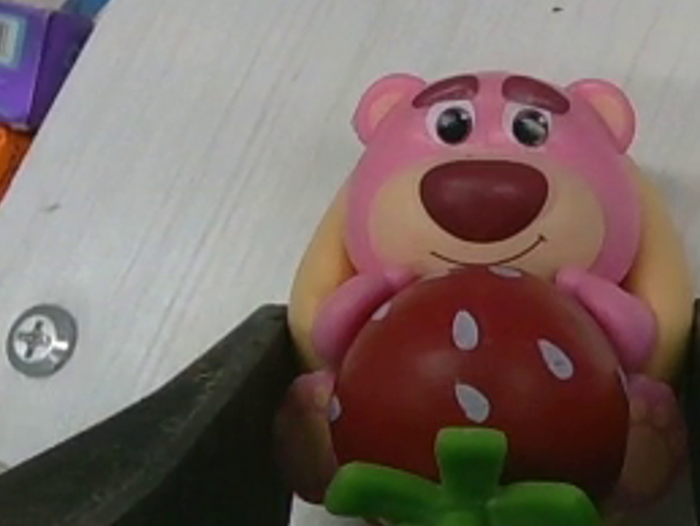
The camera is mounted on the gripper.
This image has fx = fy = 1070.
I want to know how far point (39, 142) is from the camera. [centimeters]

19.6 centimeters

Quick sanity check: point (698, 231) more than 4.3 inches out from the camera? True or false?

True

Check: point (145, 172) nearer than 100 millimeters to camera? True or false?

False

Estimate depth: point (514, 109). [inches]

5.1 inches

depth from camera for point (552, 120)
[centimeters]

12.8 centimeters

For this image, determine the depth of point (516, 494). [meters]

0.103 meters

